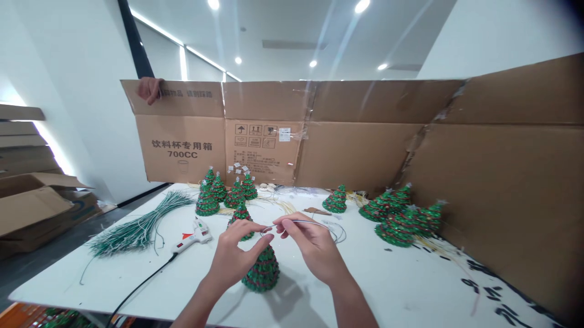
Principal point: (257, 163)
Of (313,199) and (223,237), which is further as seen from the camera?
(313,199)

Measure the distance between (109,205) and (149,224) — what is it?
1.67m

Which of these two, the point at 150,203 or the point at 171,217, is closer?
the point at 171,217

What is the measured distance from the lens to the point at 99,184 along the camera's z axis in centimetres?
157.4

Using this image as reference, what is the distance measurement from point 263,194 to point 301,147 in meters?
0.38

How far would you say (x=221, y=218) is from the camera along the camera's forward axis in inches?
22.52

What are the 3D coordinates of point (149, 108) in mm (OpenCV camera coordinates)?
(-525, -352, 692)

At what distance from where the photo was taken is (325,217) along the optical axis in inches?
24.09

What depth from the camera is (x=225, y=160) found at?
2.610 ft

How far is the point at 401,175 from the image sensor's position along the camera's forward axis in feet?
2.25

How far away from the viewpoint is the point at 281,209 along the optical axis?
651 mm

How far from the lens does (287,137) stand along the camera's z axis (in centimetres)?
67.5

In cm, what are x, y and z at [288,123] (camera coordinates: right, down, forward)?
(14.2, -24.0, 64.9)

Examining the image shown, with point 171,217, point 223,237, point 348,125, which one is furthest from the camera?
point 348,125

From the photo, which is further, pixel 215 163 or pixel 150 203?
pixel 215 163

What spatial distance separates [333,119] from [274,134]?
0.874ft

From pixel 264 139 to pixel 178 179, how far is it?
0.60m

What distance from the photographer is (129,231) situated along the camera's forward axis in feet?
1.51

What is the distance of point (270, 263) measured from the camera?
327 millimetres

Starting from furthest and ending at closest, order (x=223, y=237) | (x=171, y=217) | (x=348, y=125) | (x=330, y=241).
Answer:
(x=348, y=125) → (x=171, y=217) → (x=223, y=237) → (x=330, y=241)

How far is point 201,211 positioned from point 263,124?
0.57 m

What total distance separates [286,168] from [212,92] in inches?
23.02

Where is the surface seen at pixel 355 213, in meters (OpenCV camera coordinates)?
(0.448, 0.307, 0.653)
